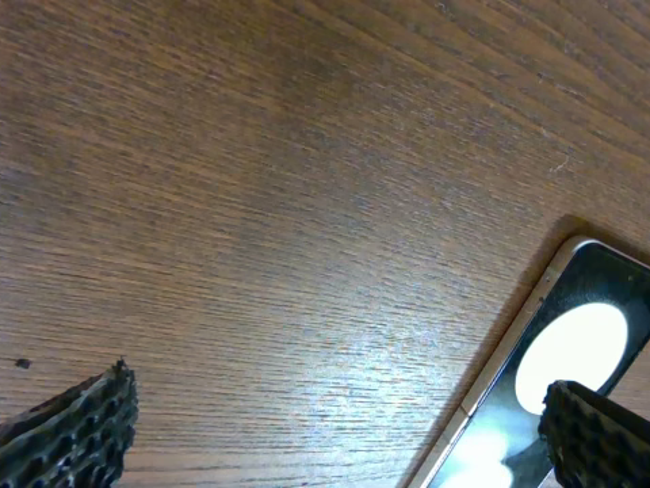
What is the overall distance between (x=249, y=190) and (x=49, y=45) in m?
0.055

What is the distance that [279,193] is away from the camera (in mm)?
127

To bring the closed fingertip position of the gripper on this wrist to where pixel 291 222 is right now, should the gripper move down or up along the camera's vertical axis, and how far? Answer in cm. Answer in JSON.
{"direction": "up", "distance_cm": 4.0}

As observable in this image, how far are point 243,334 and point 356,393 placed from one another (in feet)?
0.169

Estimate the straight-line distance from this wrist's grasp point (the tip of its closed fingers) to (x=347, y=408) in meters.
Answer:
0.075

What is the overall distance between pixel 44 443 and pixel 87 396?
1.2 cm

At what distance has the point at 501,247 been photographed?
0.513 feet

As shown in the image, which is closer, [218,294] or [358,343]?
[218,294]

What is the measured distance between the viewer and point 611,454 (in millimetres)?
74

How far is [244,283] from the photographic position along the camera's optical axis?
0.135 meters

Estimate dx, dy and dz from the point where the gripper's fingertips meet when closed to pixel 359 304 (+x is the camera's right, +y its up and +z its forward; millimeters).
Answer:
(7, 14, 54)

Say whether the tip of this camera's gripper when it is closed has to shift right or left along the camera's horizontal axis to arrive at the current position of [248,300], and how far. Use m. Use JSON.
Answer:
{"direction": "left", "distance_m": 0.028}

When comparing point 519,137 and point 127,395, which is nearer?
point 127,395

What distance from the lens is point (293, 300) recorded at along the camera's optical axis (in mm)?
142

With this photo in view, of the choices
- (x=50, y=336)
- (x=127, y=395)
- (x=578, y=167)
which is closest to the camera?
(x=127, y=395)

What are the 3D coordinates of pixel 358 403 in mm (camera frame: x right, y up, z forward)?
(13, -60, 165)

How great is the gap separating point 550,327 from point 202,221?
0.451 ft

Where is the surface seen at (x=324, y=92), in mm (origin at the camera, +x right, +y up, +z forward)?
(0, 41, 120)

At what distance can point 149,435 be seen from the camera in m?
0.146

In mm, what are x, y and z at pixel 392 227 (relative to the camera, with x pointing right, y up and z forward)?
(22, 5, 141)

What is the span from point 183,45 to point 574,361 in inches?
7.38

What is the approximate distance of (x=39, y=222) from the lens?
0.114m

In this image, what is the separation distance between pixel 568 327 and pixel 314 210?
118 millimetres

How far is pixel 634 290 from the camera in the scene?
0.572ft

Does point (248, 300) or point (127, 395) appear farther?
point (248, 300)

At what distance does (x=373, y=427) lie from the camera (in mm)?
172

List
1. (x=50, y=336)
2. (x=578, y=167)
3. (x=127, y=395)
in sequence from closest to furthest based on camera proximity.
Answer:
(x=127, y=395)
(x=50, y=336)
(x=578, y=167)
